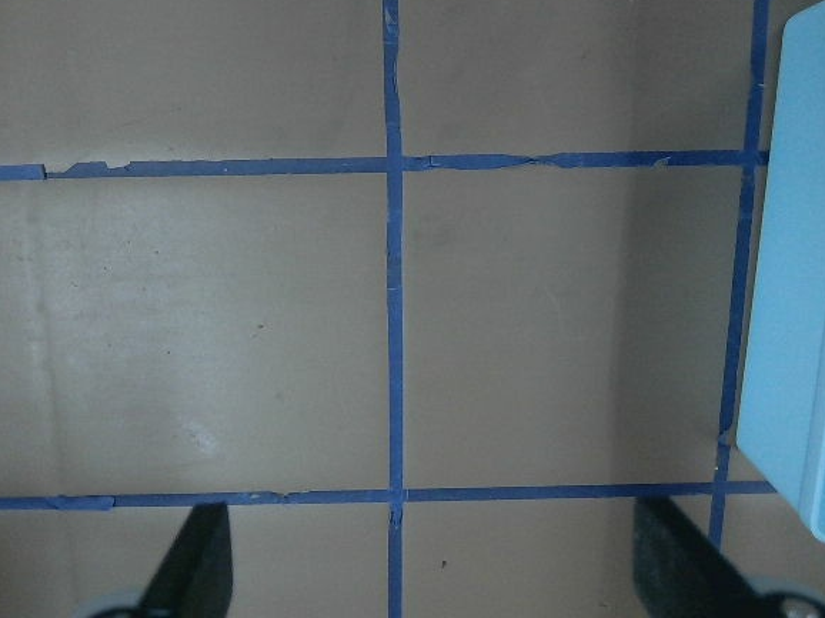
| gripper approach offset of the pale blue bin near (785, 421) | 252 millimeters |
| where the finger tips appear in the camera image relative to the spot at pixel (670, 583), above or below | Above |
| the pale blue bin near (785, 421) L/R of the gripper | Right |
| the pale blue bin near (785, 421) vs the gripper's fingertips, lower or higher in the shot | Higher |
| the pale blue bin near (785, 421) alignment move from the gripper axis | 244 millimeters to the right, 63 millimeters down |
